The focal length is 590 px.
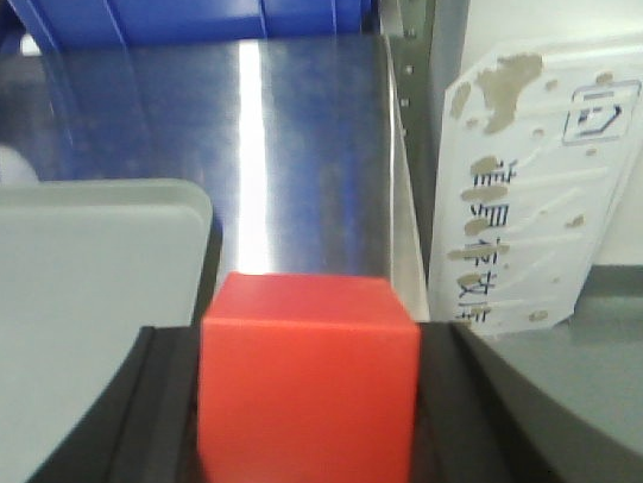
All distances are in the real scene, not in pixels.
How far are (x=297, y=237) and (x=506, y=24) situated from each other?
1.672 ft

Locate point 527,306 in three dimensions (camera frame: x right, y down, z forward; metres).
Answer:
(0.390, 0.122, 1.162)

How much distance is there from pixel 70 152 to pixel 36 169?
1.06 inches

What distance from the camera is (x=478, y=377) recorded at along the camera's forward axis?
3.75 inches

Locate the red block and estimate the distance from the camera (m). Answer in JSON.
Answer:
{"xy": [308, 391], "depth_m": 0.088}

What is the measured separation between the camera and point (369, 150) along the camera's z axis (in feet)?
1.37

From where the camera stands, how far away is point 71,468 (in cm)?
7.5

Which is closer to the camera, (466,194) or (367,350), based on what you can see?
(367,350)

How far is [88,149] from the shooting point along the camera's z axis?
17.50 inches

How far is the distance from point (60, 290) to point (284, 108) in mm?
212

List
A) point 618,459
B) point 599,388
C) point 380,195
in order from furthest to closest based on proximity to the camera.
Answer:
point 599,388, point 380,195, point 618,459

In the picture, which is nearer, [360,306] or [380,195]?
[360,306]

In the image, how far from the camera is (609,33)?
75.8cm

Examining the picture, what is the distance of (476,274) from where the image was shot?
1080 millimetres

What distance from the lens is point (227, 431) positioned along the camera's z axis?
86mm

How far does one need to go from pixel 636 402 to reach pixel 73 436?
4.031 feet

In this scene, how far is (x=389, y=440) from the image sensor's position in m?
0.09

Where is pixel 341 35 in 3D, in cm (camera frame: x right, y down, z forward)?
(1.8, -18.5, 52.5)
